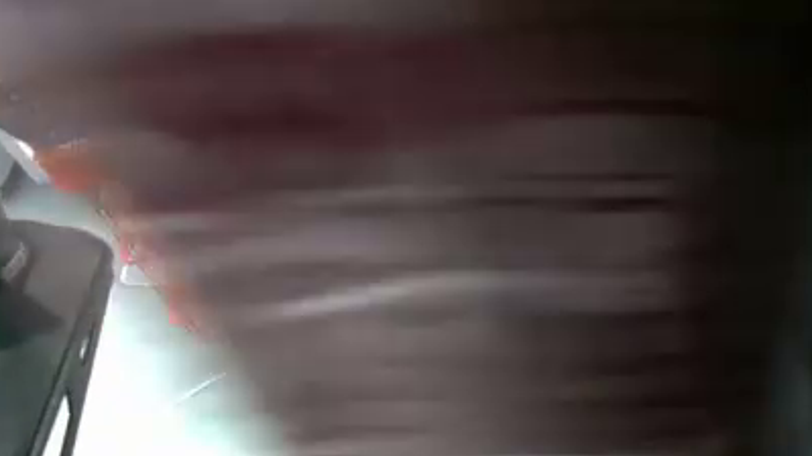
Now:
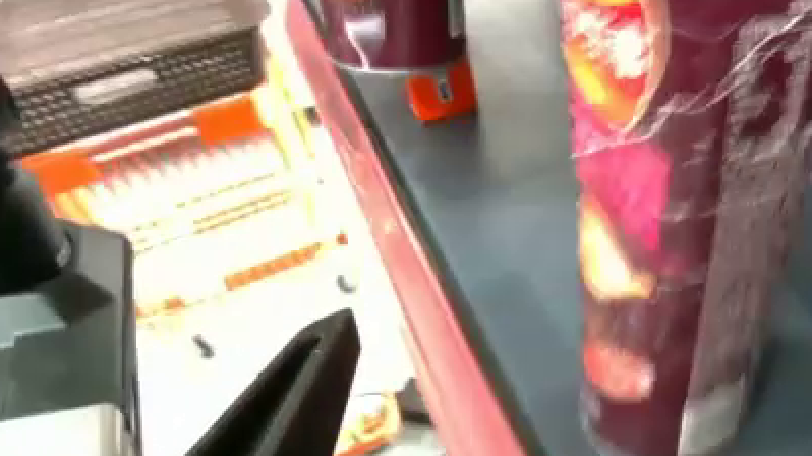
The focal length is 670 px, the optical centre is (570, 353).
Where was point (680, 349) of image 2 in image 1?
out of view
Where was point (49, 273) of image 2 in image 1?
out of view
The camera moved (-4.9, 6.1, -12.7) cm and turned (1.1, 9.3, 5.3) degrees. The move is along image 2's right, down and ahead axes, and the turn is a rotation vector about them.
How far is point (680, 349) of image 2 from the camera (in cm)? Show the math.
Same point in image 1: out of view, so can't triangulate
Estimated depth ≈ 21.4 cm
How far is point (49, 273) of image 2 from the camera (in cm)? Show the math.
Same point in image 1: out of view, so can't triangulate
Estimated depth ≈ 47.1 cm
